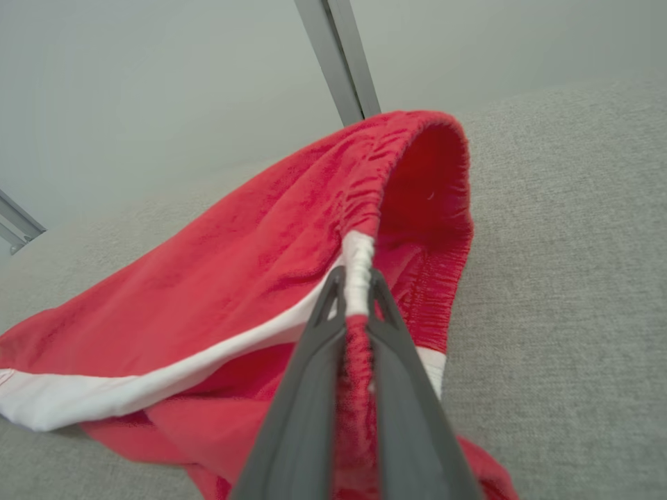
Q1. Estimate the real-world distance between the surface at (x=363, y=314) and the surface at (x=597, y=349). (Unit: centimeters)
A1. 9.9

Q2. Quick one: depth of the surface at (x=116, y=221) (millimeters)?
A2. 400

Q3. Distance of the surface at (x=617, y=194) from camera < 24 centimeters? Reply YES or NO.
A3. YES

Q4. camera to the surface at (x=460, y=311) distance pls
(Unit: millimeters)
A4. 151

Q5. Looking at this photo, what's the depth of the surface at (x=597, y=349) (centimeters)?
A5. 12.0

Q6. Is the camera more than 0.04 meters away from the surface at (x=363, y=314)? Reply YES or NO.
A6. YES

